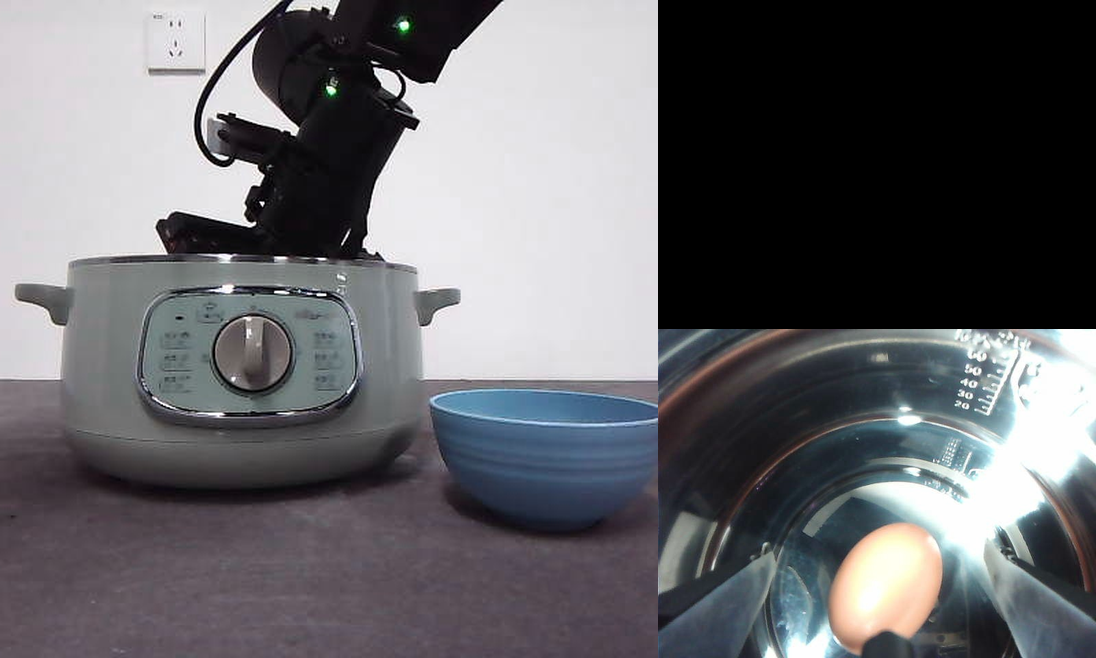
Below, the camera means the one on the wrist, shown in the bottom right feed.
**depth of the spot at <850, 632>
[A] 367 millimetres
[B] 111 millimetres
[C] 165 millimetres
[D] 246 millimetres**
B

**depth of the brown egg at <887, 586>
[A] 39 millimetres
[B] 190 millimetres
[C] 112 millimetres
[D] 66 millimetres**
C

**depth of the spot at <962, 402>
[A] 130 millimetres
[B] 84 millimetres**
A

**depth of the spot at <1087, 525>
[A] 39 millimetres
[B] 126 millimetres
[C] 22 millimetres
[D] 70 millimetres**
B

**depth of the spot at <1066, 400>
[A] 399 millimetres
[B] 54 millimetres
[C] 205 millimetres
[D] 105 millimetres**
D

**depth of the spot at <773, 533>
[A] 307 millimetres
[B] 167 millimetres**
B

